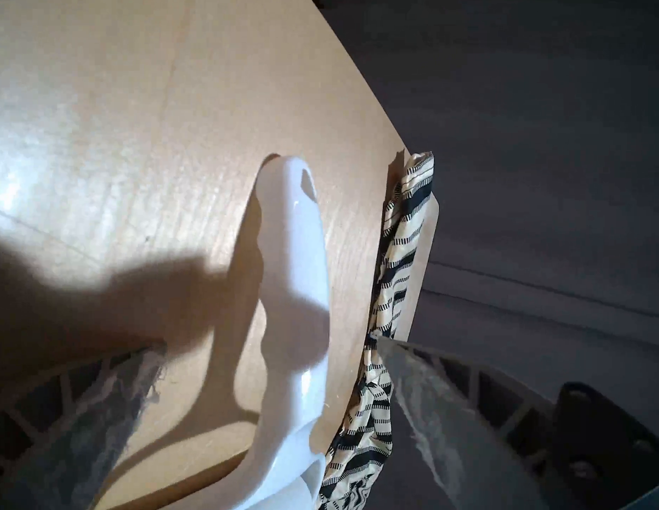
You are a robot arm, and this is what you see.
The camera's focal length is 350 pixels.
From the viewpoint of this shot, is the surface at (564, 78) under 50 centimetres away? No.
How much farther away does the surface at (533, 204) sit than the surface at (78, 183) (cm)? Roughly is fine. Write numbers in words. Eighty-seven centimetres.
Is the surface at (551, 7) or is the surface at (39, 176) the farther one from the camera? The surface at (551, 7).
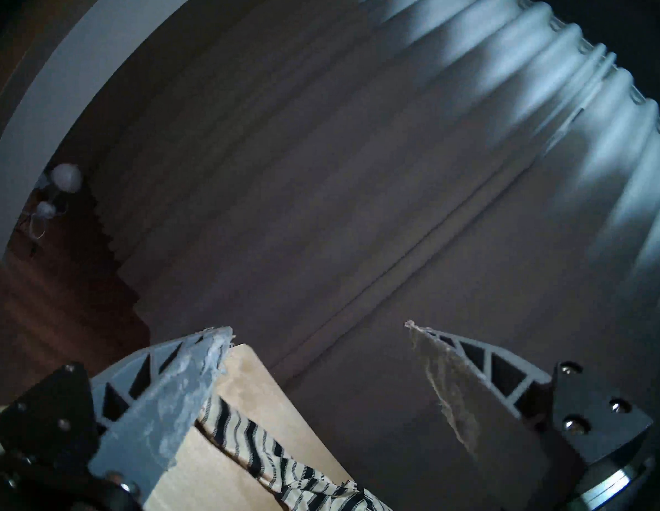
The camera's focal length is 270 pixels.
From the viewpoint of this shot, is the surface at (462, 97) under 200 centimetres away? Yes.
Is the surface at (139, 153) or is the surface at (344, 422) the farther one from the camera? The surface at (139, 153).
